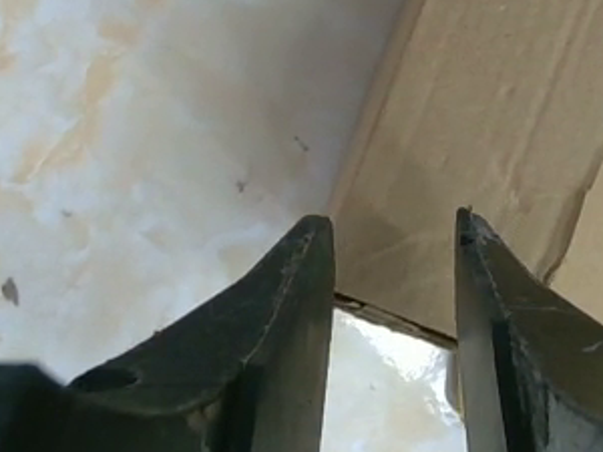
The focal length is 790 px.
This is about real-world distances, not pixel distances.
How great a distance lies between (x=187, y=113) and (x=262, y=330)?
6.69 inches

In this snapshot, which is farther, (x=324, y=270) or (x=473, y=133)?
(x=473, y=133)

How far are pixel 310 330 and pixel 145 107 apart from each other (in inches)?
6.13

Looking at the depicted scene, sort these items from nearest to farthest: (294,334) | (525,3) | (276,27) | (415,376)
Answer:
(294,334) → (525,3) → (276,27) → (415,376)

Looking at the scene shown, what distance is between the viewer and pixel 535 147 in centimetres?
16.9

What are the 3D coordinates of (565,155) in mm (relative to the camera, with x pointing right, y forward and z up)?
(59, 169, 15)

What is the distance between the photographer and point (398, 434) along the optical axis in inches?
10.88

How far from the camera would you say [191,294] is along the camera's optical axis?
0.859 ft

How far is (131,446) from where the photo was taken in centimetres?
4.9

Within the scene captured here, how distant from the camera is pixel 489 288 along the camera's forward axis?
0.105 meters

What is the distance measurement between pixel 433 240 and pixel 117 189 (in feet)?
0.397

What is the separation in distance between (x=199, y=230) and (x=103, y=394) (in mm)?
185

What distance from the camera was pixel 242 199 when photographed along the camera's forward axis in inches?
10.18

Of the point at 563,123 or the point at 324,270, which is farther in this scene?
the point at 563,123

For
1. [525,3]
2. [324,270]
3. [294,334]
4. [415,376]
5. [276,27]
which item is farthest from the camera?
[415,376]

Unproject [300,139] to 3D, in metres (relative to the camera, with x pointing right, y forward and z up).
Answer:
(0.000, 0.257, 0.029)

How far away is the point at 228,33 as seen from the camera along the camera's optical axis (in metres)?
0.250

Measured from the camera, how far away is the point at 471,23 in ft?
0.539

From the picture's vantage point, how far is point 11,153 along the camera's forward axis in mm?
250

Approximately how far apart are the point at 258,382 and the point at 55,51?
0.196 meters

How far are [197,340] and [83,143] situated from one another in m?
0.174

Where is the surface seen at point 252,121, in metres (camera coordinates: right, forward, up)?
(-0.016, 0.255, 0.034)
